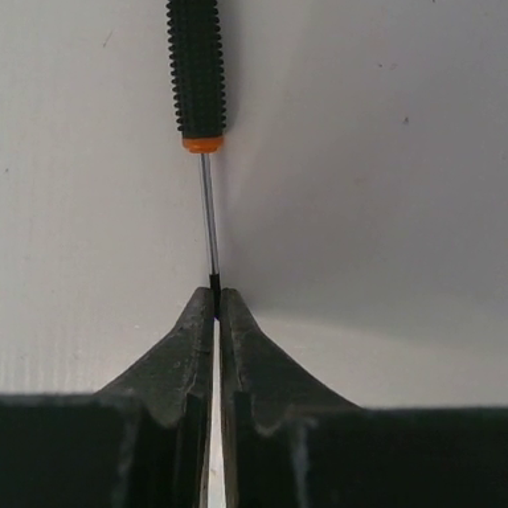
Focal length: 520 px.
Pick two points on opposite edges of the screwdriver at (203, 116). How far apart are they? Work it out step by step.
Real size ≈ 1.3 cm
Endpoints: (177, 118), (225, 115)
Size in pixels = sqrt((225 - 177)^2 + (118 - 115)^2) = 48 px
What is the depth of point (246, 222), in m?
0.14
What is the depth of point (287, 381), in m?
0.08
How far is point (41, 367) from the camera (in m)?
0.18
